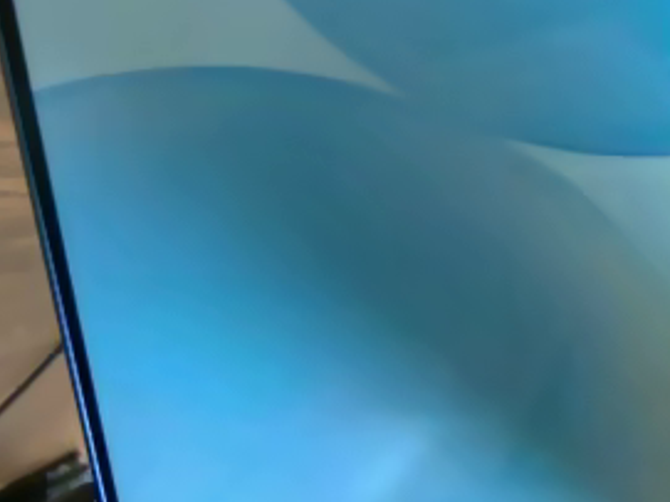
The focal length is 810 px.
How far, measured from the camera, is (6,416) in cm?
49.9

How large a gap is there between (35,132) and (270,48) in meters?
0.020

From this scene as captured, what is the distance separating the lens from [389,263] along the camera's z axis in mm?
68

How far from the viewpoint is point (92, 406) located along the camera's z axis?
78mm

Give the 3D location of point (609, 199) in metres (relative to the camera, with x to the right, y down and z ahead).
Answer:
(0.022, -0.004, 0.063)

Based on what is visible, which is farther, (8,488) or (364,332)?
(8,488)

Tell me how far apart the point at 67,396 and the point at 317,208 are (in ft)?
1.727

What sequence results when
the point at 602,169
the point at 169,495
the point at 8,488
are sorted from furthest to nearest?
the point at 8,488 > the point at 169,495 > the point at 602,169

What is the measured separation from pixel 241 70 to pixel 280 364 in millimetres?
27

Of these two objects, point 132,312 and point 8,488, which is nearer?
point 132,312

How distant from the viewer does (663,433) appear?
72mm

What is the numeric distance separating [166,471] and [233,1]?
0.045 metres

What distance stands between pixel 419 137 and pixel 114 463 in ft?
0.145

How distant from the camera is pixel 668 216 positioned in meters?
0.063

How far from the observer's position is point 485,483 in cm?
7.7

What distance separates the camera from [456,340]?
71 millimetres

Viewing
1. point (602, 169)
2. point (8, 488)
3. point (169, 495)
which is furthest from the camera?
point (8, 488)

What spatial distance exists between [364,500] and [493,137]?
1.54 inches

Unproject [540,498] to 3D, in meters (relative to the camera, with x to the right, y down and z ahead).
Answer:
(0.020, 0.024, 0.077)

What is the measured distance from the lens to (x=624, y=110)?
0.059 m

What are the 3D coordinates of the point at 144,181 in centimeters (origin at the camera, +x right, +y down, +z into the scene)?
(-1.5, -0.6, 6.7)

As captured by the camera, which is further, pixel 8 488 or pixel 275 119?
pixel 8 488

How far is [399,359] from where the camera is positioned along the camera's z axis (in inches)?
2.84
